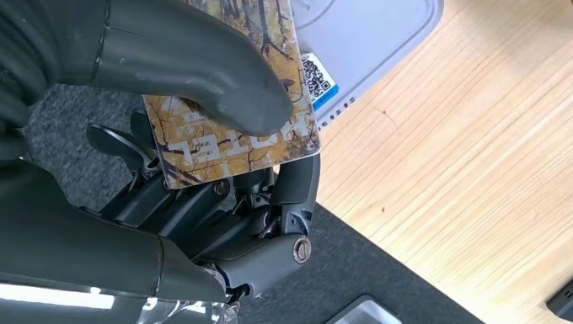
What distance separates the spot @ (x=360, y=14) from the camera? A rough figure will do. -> around 14 cm
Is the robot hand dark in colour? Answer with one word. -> Yes
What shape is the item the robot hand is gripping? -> Flat rectangle with rounded corners
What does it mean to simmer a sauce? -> Cook it gently just below boiling
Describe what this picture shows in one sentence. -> A black robotic hand holds a card with a tree-branch pattern and pale lettering near a light wooden surface and a pale grey plastic object.
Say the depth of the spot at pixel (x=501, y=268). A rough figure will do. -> around 28 cm
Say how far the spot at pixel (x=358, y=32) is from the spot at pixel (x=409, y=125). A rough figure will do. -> around 8 cm
